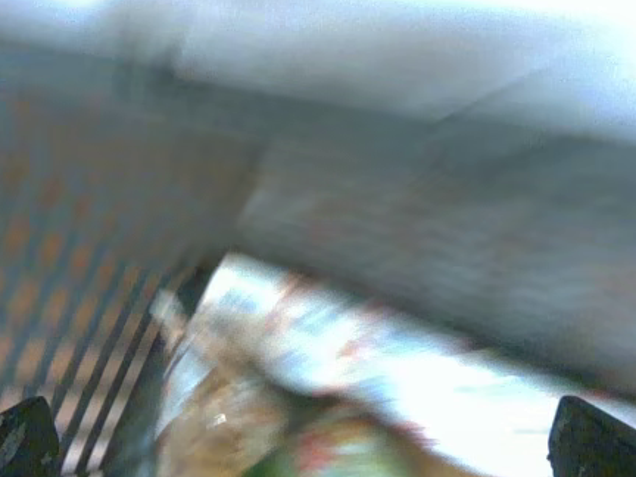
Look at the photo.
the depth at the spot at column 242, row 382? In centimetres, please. 28.0 centimetres
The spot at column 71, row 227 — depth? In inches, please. 11.4 inches
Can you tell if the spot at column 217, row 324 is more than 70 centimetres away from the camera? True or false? False
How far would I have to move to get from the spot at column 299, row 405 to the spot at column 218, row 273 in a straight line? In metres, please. 0.104 metres
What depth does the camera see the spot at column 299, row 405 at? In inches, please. 10.6 inches
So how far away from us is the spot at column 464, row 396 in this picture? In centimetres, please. 24.9 centimetres
